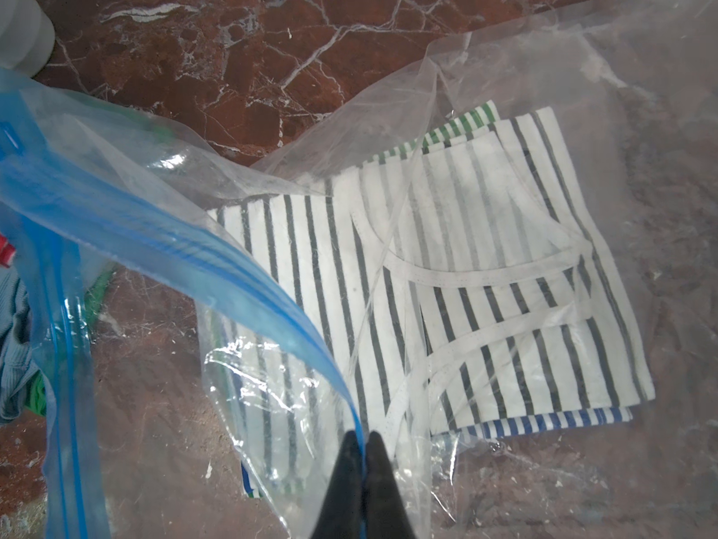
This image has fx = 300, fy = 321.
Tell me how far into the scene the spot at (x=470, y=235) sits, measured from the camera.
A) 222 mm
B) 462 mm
A
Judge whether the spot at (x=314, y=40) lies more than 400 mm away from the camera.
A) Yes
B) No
B
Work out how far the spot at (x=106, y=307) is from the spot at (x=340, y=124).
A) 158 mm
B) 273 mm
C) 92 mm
B
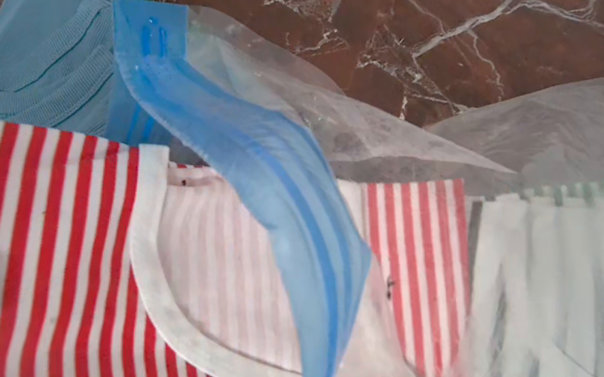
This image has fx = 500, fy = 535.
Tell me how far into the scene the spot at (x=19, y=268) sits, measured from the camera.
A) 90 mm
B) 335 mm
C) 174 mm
C
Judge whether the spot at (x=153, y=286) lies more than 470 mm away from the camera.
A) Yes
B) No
B
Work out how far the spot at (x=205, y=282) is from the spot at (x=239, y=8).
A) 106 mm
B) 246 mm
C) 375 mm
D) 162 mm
B
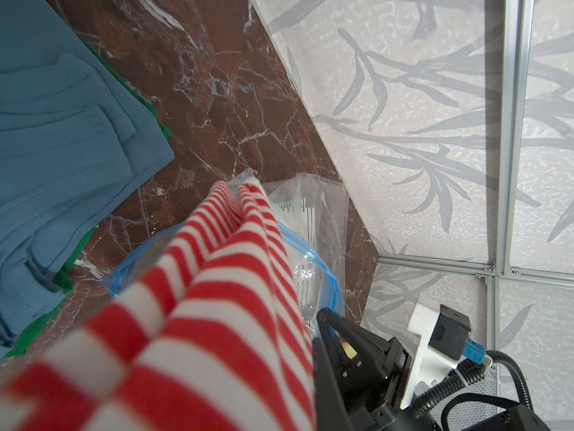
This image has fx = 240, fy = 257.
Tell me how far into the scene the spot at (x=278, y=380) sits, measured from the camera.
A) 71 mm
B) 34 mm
A
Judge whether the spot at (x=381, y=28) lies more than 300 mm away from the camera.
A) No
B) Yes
B
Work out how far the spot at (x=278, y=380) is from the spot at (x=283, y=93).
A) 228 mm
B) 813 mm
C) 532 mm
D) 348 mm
C
